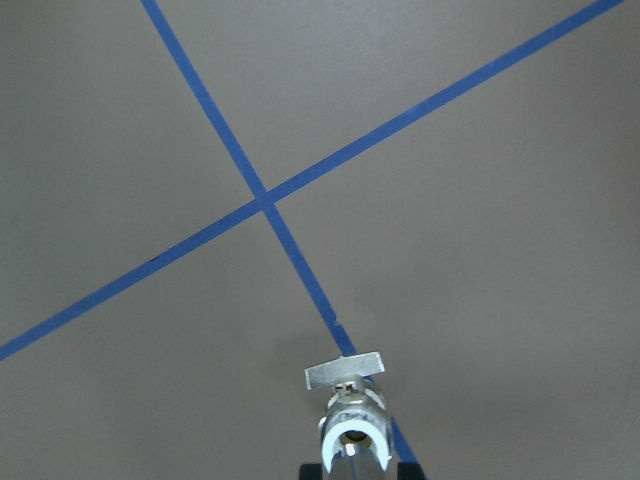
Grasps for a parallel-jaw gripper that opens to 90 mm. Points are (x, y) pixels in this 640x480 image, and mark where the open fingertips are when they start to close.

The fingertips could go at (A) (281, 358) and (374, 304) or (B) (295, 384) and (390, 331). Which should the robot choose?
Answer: B

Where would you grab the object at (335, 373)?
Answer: [[282, 381], [411, 348]]

